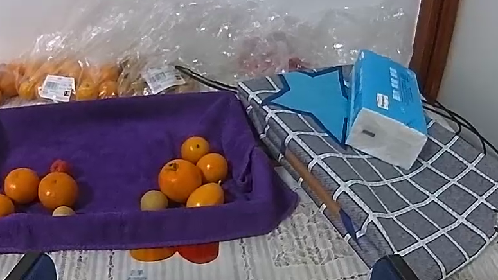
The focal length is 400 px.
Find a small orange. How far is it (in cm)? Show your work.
Location: (179, 176)
Endpoints: (165, 194), (192, 163)
Span in the image = √((192 - 165)² + (194 - 163)²) = 41 px
Real span ≈ 4.0 cm
Depth = focal length · real span / span in the image = 400 · 4.0 / 41 = 39.0 cm
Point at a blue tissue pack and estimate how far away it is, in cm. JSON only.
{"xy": [386, 110], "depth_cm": 40.1}
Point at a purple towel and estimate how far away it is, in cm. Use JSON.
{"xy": [115, 144], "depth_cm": 47.2}
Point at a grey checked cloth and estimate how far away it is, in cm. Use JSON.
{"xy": [439, 211], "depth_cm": 36.3}
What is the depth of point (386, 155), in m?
0.423
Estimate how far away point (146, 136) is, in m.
0.485
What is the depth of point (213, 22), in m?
0.593
